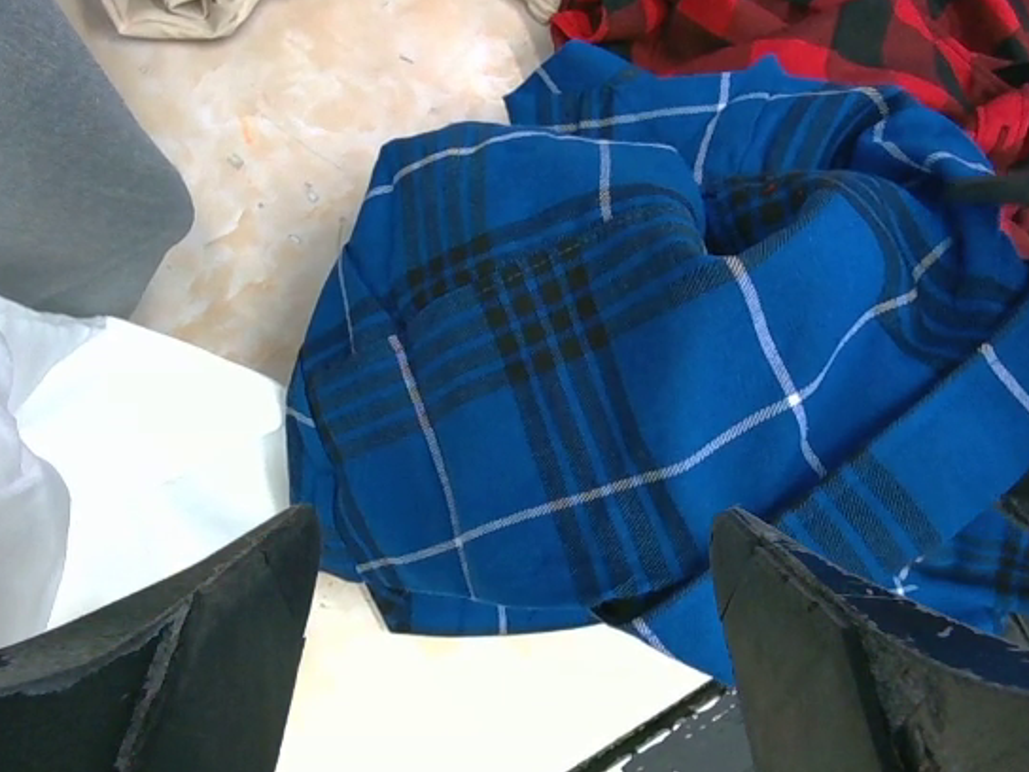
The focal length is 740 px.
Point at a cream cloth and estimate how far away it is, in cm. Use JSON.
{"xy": [150, 8], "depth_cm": 34.6}
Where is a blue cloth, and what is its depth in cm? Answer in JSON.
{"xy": [655, 305], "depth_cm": 21.0}
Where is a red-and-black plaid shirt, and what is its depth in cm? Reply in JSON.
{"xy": [1007, 55], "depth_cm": 42.2}
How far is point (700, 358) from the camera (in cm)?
20.4
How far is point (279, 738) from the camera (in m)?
0.125
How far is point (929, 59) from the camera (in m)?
0.393
